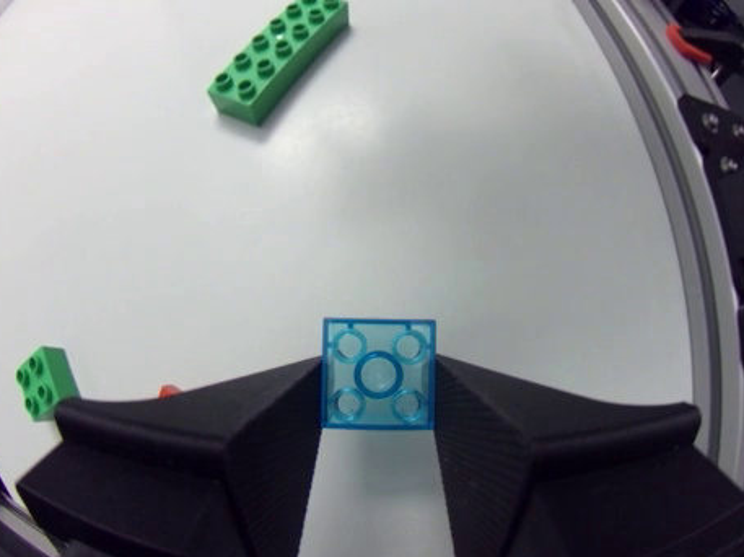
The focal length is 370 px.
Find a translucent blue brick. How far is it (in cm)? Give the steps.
Pixel: (380, 373)
Edge pixels: (377, 429), (379, 320)
Size in the image = √((379 - 377)² + (429 - 320)²) = 109 px
Real size ≈ 3.0 cm
Depth = focal length · real size / size in the image = 370 · 3.0 / 109 = 10.2 cm
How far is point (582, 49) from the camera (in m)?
0.199
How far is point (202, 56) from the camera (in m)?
0.192
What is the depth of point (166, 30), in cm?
20.1
